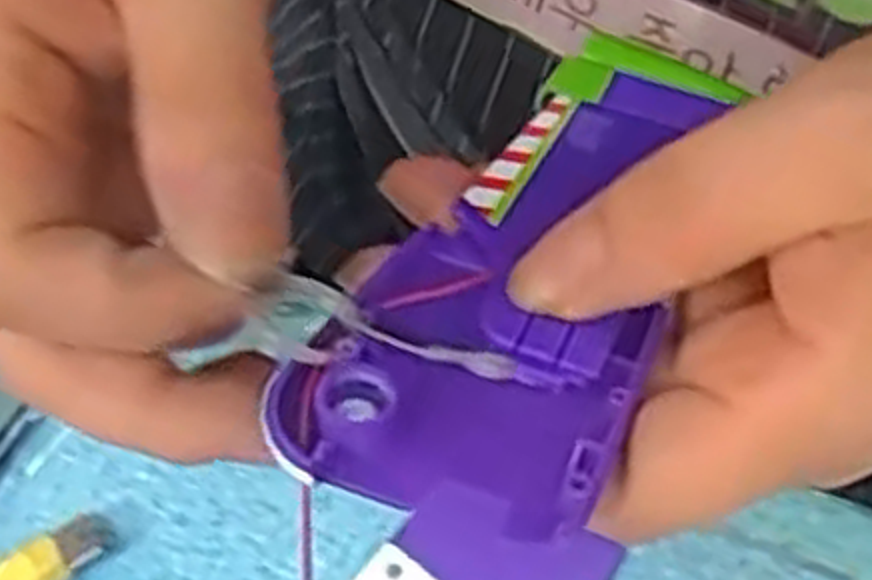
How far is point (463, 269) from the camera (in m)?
0.224
